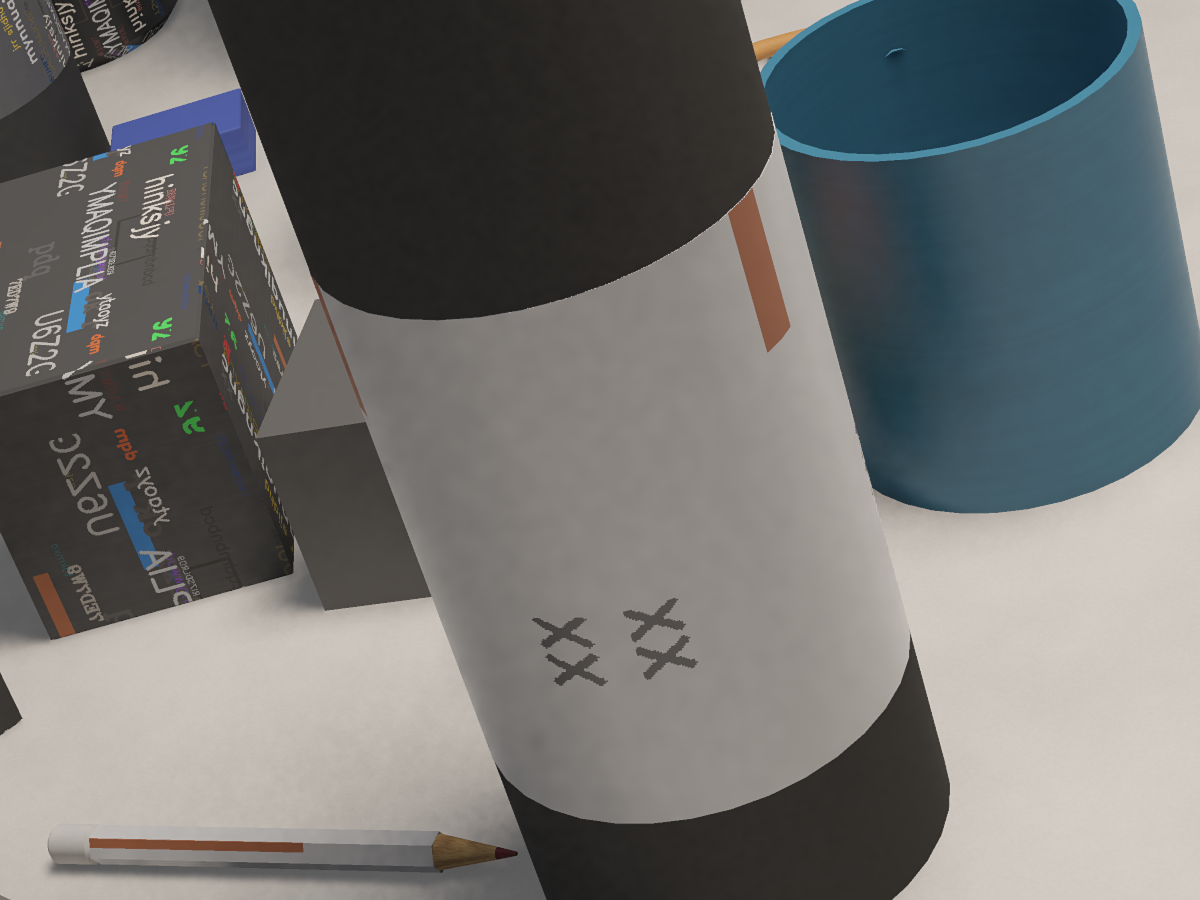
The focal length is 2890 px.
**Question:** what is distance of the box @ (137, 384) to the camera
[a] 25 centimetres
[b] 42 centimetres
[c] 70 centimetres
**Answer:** c

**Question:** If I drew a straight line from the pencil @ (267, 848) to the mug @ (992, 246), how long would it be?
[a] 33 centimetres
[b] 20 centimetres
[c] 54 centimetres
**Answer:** b

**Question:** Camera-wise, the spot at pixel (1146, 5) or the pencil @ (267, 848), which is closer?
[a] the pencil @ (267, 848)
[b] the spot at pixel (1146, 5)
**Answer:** a

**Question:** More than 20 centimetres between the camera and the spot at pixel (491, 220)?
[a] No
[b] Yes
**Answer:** b

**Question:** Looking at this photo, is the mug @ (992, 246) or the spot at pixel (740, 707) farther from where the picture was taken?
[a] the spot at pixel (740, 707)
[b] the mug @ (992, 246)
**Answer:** b

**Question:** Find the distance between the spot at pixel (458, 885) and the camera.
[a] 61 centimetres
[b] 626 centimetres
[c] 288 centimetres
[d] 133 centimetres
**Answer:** a

